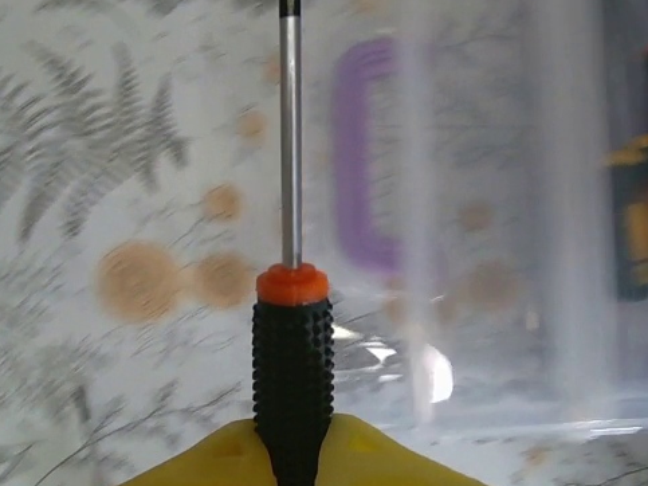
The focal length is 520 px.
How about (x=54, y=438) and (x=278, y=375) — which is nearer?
(x=278, y=375)

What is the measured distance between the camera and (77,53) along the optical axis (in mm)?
255

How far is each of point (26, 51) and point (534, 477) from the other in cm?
34.8

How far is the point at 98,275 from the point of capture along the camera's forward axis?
24.7cm

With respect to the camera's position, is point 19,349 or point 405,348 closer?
point 19,349

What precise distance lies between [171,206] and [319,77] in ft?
0.346

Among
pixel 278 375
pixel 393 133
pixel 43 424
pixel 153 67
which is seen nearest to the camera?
pixel 278 375

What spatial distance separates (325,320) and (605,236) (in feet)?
0.900

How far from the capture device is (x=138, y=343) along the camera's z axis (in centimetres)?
24.8

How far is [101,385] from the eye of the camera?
0.794 feet

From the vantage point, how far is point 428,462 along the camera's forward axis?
0.075 metres

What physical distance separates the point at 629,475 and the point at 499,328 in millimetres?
117

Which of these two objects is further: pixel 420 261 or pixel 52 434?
pixel 420 261

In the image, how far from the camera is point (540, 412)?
0.296 m

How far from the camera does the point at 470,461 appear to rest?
0.283 meters

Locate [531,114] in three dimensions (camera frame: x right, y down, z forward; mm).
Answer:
(120, -74, 312)

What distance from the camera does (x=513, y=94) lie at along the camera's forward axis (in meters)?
0.311

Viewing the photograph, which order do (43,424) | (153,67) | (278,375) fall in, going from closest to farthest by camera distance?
(278,375), (43,424), (153,67)

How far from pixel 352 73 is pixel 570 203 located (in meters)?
0.148

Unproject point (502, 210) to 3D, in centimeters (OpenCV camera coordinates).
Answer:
(10.0, -1.8, 30.2)

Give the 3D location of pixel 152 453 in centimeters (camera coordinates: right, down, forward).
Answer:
(-8.3, 10.2, 24.5)

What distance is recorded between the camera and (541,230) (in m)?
0.307

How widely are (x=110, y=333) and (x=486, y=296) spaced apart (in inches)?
7.85
